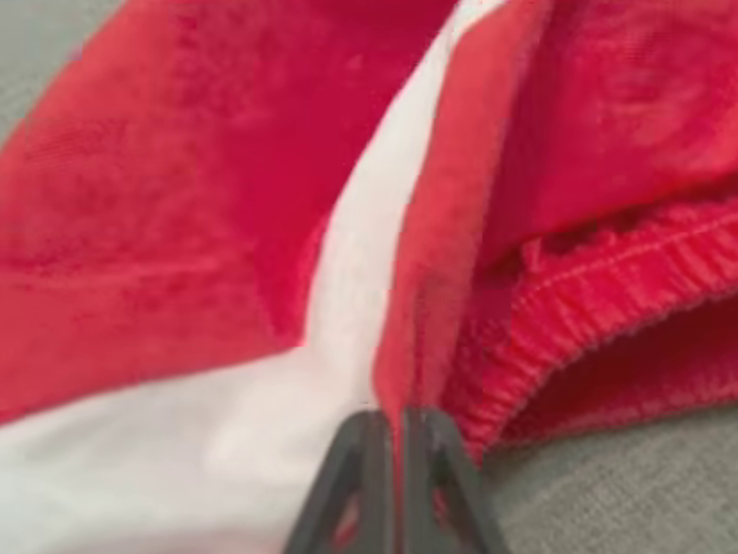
Depth of the red shorts located at <156, 206> from the viewer?
[a] 0.033m [b] 0.061m [c] 0.112m

[c]

How far from the camera would you say point <401, 252> is?
[a] 0.190m [b] 0.061m [c] 0.335m [d] 0.108m

[d]

What distance is point <231, 149> from the camera at?
[a] 0.241m [b] 0.120m

[b]

How far away from the viewer does point <483, 417> sit?
[a] 0.030m [b] 0.060m [c] 0.119m

[c]

ok so point <27, 193> and point <553, 217>, which one is further away from the camera in this shot
[a] point <27, 193> [b] point <553, 217>

[b]

